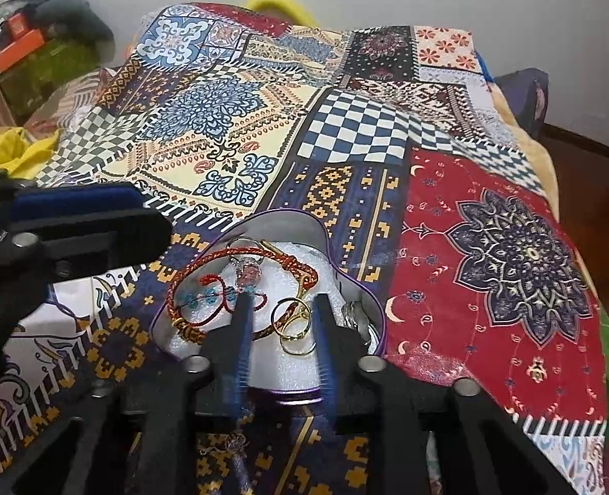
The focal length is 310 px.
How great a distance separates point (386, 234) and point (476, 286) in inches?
2.50

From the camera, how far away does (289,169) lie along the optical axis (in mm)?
238

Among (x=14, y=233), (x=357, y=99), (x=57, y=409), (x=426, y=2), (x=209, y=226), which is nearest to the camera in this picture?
(x=14, y=233)

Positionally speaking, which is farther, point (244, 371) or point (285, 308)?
point (285, 308)

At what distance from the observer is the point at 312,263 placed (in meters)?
0.159

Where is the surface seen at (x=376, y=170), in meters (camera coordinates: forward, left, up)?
(0.219, -0.052, 0.054)

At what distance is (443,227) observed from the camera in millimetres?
184

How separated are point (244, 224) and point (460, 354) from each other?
13.0 centimetres

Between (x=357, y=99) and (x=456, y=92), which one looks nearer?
(x=357, y=99)

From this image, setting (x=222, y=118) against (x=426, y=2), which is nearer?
(x=222, y=118)

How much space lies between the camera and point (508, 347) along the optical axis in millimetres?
131

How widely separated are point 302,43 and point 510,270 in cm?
60.0

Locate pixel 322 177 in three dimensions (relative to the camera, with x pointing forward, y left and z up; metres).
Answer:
(0.224, -0.013, 0.051)

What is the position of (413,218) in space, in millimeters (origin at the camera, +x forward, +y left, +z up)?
(192, -70, 18)

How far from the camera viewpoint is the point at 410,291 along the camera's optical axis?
0.530 ft

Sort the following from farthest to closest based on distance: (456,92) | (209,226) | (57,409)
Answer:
(456,92) → (209,226) → (57,409)

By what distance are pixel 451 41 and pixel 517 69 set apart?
948 mm

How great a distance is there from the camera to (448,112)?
15.94 inches

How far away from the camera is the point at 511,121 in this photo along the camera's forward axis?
421 millimetres

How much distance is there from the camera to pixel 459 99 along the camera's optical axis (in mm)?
430

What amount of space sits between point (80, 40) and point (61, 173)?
1599 millimetres

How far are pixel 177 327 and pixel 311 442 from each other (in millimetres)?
79

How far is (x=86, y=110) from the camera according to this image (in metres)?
0.552
